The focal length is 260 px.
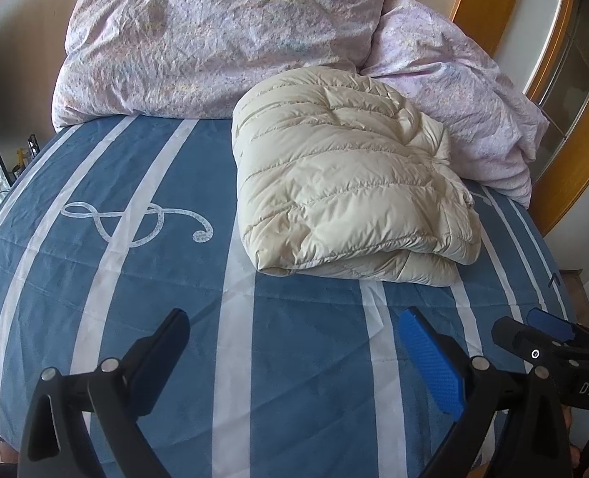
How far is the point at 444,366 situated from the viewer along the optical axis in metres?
0.07

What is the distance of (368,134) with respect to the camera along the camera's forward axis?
246 millimetres

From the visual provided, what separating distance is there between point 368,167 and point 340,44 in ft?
1.01

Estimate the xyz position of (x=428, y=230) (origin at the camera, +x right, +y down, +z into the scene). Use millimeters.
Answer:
(118, -8, 202)

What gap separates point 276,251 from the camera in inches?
7.48

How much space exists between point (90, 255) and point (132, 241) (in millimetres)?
51

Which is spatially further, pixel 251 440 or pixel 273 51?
pixel 273 51

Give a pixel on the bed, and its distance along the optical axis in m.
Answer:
[129, 284], 0.192 m

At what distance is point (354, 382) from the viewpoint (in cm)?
18.4

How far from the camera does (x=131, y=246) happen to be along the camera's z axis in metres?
0.21

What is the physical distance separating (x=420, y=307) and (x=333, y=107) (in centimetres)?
24.9

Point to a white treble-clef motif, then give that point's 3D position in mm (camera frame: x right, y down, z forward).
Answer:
(138,222), at (-166, -17, 235)

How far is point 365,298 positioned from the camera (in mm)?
239

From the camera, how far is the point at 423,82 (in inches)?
14.33

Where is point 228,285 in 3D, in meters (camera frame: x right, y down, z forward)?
(-0.058, 0.041, 0.217)

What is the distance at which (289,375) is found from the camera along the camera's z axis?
0.18m

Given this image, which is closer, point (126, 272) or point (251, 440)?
point (251, 440)

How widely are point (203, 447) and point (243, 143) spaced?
0.919 feet

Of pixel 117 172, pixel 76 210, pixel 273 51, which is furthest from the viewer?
pixel 273 51
